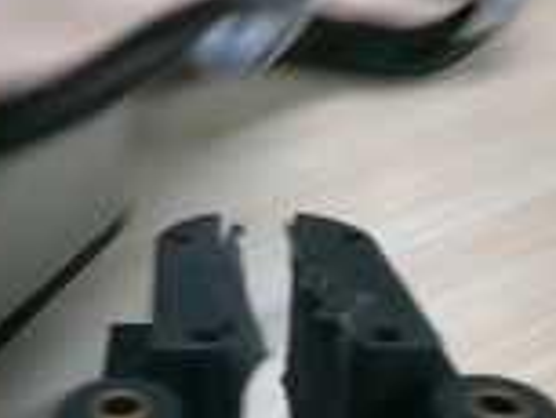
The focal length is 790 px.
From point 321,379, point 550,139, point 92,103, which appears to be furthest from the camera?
point 550,139

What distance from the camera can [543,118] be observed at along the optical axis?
0.216 meters

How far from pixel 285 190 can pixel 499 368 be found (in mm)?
54

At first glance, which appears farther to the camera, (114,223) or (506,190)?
(506,190)

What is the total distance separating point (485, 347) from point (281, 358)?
0.152ft

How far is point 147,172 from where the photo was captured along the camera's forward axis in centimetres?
15.8

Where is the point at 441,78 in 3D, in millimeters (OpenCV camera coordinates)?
(43, -35, 215)

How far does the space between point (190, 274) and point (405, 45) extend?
143mm

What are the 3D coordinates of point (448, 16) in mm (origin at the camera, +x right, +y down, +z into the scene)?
(46, -53, 225)

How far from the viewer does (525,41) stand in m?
0.244

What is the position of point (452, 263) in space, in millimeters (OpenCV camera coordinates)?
(35, 11, 166)

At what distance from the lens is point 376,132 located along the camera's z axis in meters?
0.189

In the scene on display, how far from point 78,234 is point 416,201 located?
3.03 inches

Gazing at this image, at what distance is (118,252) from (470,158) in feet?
0.304

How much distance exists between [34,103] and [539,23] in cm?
19.7

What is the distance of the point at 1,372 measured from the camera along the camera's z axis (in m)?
0.118

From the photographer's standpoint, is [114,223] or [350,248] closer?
[350,248]

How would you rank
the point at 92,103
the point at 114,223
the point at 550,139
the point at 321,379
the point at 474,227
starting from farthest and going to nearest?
the point at 550,139 > the point at 474,227 > the point at 114,223 > the point at 92,103 > the point at 321,379

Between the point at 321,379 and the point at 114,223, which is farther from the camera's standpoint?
the point at 114,223

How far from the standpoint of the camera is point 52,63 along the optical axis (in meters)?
0.101

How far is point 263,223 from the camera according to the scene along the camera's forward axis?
0.519 ft

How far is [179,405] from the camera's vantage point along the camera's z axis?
0.215 ft

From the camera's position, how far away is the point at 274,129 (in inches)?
7.08
